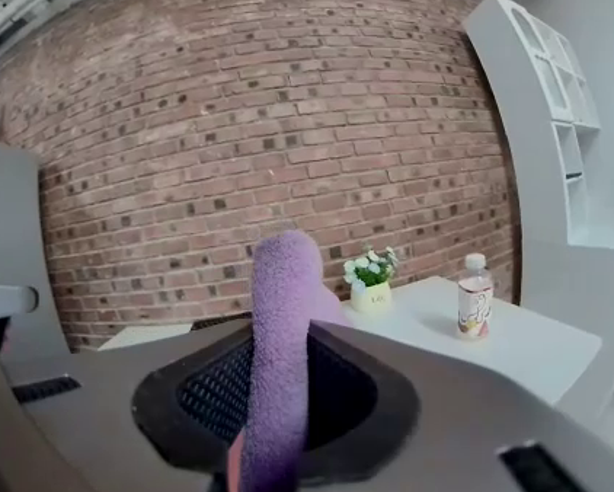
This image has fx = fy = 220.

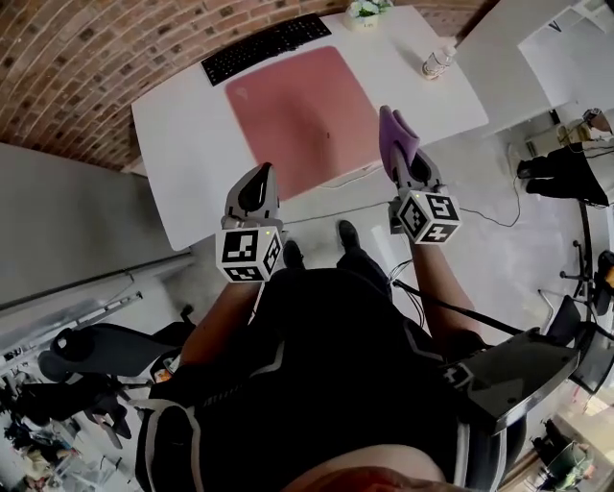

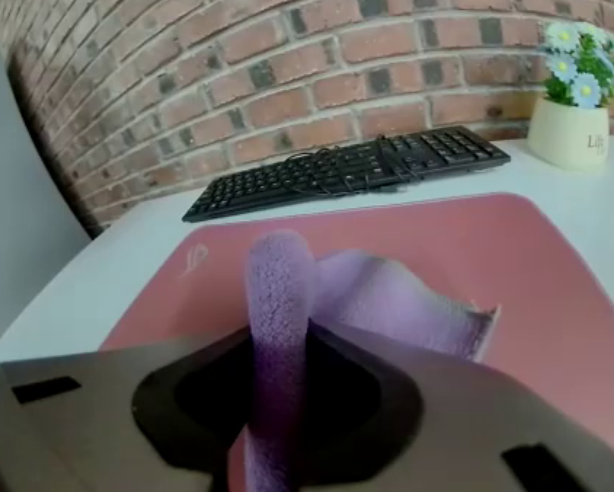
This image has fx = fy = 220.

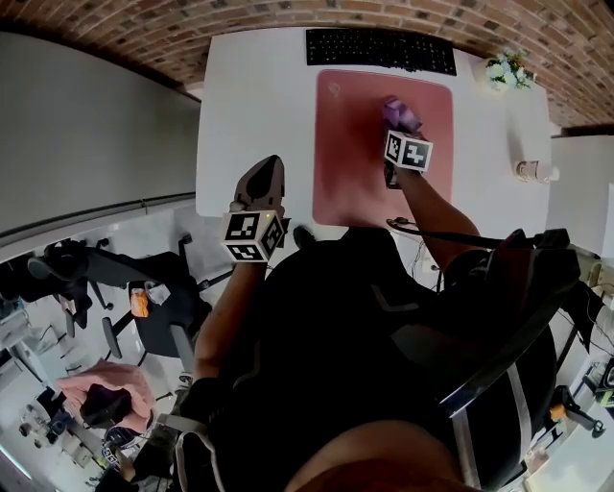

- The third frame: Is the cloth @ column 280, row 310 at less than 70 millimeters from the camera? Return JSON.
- {"value": false}
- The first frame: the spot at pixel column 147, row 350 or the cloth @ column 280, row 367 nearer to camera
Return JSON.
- {"value": "spot at pixel column 147, row 350"}
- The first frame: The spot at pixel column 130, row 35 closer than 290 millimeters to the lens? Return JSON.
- {"value": false}
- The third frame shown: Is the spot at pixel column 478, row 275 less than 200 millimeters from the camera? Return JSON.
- {"value": true}
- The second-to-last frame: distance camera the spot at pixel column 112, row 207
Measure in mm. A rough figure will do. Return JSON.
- {"value_mm": 543}
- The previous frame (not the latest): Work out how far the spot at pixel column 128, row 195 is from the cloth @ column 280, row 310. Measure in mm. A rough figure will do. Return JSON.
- {"value_mm": 660}
